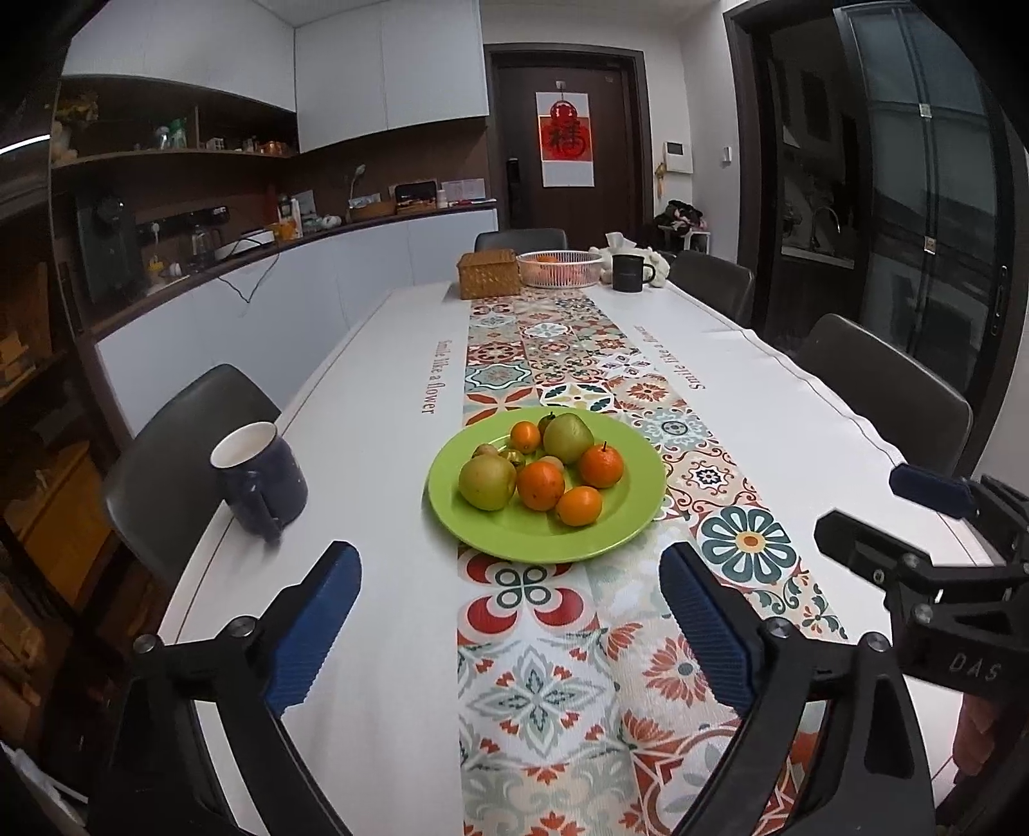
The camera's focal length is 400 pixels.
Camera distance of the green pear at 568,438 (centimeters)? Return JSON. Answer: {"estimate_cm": 36.6}
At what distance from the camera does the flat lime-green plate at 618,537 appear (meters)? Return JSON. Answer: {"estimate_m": 0.289}
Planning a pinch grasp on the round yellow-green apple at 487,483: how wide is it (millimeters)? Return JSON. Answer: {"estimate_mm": 47}
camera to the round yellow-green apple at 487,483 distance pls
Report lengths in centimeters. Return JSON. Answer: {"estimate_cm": 32.1}
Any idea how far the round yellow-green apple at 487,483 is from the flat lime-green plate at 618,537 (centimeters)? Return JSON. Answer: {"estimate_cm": 11.3}
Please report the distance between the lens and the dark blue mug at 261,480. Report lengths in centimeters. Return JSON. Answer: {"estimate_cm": 30.9}
